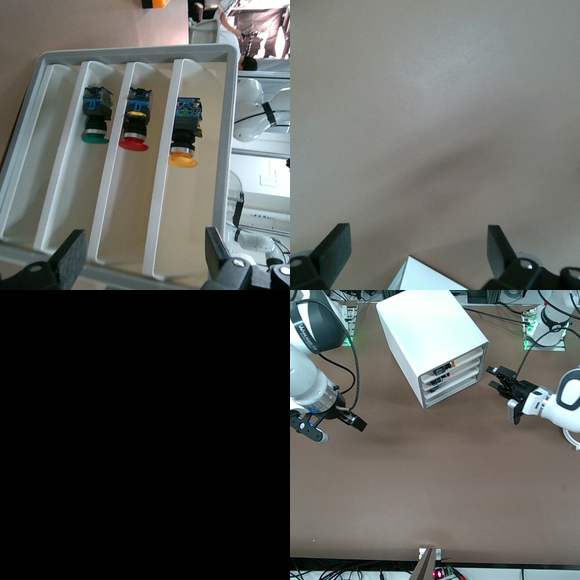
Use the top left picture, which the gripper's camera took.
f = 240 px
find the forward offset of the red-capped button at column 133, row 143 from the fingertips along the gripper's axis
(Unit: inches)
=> About 5.1 in
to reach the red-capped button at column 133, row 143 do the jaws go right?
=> No
